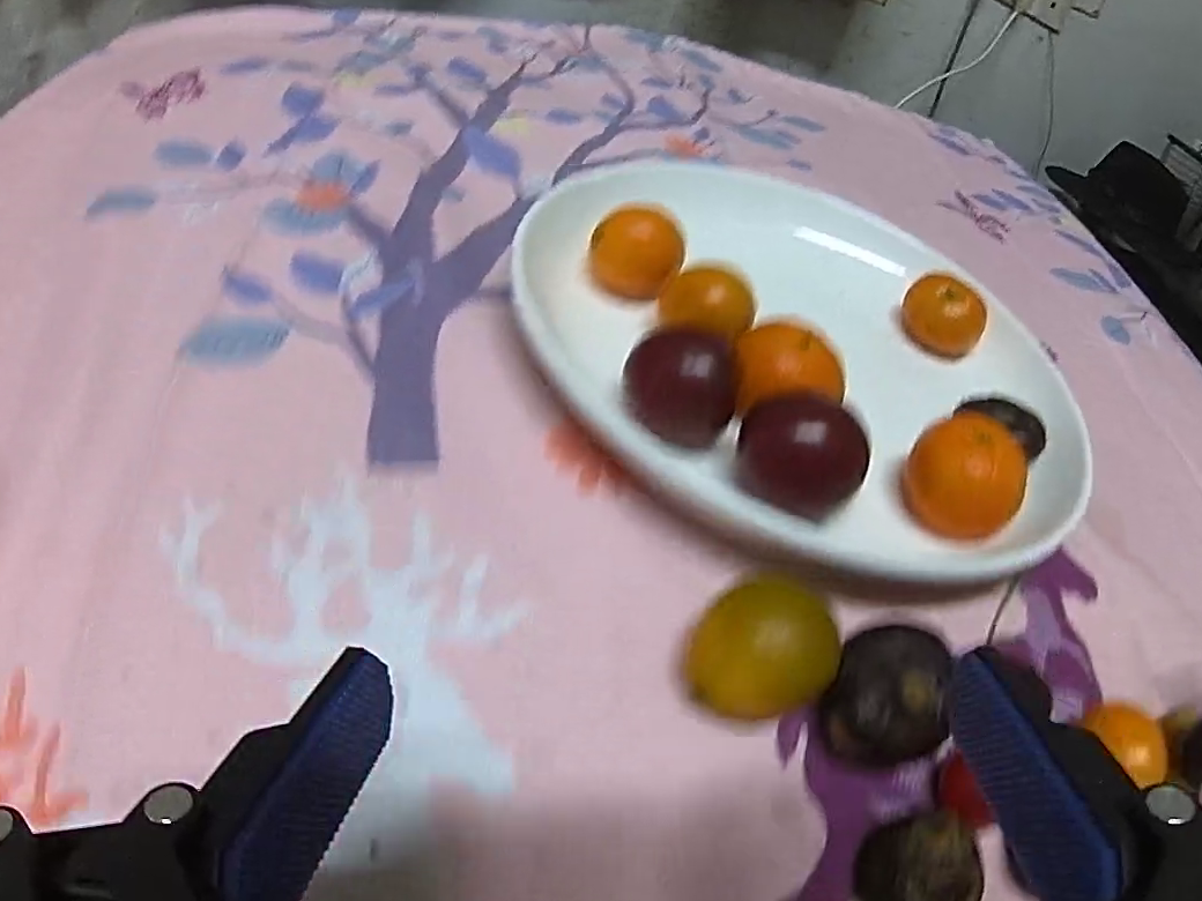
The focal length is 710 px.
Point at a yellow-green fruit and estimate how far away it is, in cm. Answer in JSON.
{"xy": [765, 648], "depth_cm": 17.1}
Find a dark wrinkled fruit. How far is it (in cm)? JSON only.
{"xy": [919, 877], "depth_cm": 14.7}
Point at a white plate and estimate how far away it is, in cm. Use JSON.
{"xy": [823, 262], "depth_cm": 36.2}
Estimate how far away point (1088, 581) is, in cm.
25.8
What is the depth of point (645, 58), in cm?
52.5
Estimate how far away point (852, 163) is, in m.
0.516
